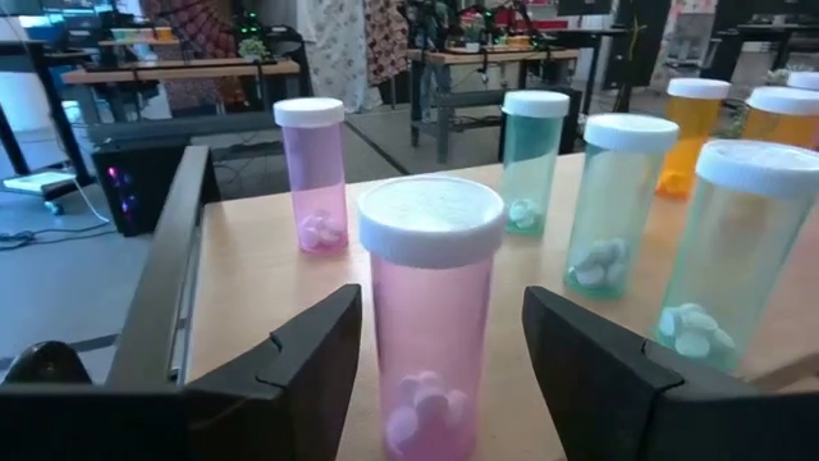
<question>Putting the orange medicine bottle at x=698, y=95 into the spot the pink bottle at x=309, y=115 currently occupies means moving it which way in the image, right or left?
1) left
2) right</question>
<answer>1</answer>
<question>If the pink bottle at x=309, y=115 were shoved straight toward the orange medicine bottle at x=698, y=95, which way would it slide in the camera's view, right or left?
1) right
2) left</question>
<answer>1</answer>
